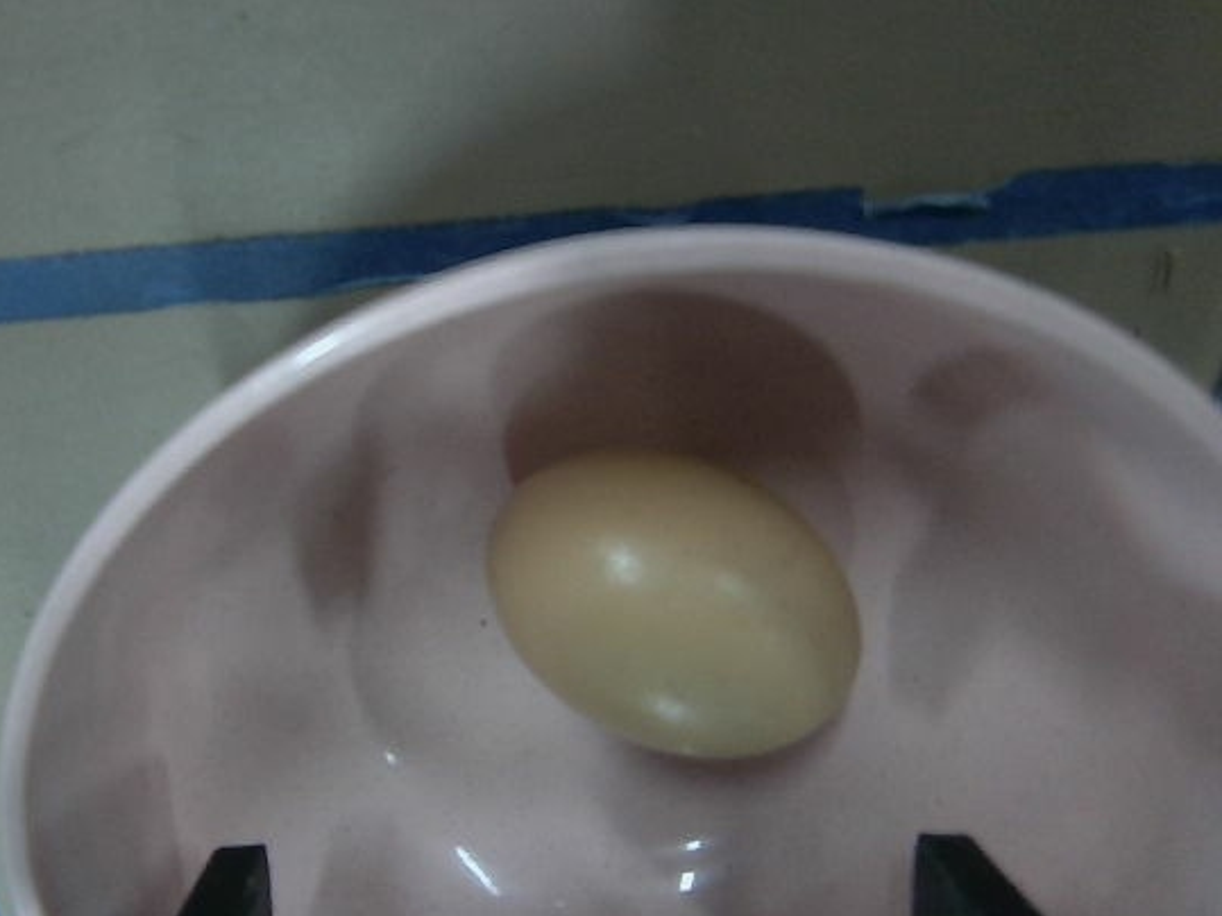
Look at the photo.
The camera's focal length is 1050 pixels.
How far is the pink bowl from me, looking through this camera? [inches] Round it. Reply in plain English.
Answer:
The pink bowl sits about 6 in away.
What width must the gripper clear to close on the egg? [inches] Round it. Reply in plain English.
Answer:
2 in wide.
What is the distance between the camera and the egg? [inches] Round it. Reply in plain English.
Answer:
The egg sits about 6 in away.
